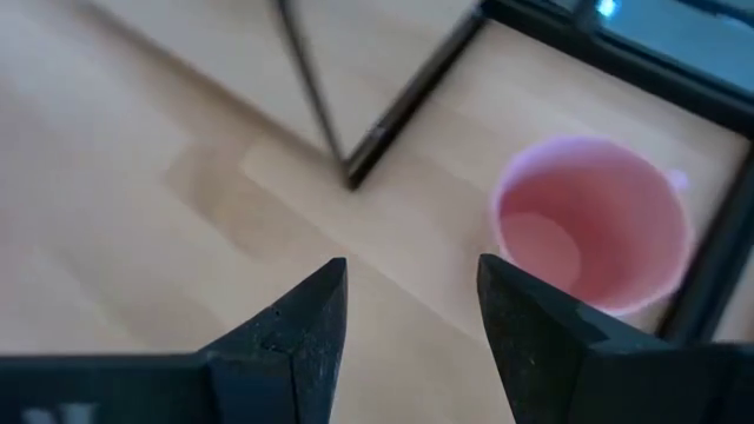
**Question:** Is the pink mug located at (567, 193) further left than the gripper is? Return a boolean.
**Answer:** false

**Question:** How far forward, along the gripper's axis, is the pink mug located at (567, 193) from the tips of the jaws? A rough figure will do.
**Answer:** 0.13 m forward.

